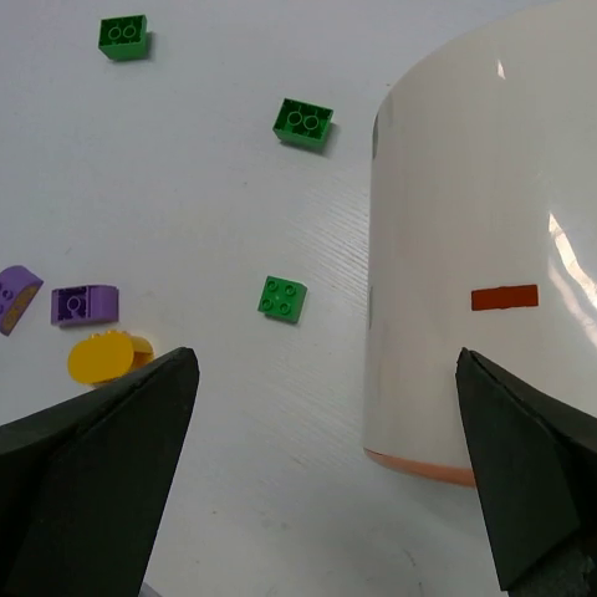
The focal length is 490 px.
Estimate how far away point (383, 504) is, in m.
0.387
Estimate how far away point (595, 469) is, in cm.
6.9
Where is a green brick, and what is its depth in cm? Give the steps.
Location: (285, 295)
Opposite edges: (263, 293), (302, 304)
Apparent span = sqrt((302 - 263)^2 + (304 - 293)^2) = 41 px
Actual span: about 3.5 cm
Depth = focal length * actual span / apparent span = 490 * 3.5 / 41 = 41.8 cm
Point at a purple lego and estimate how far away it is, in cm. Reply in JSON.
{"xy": [14, 289], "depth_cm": 45.6}
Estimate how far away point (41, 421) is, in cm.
8.9
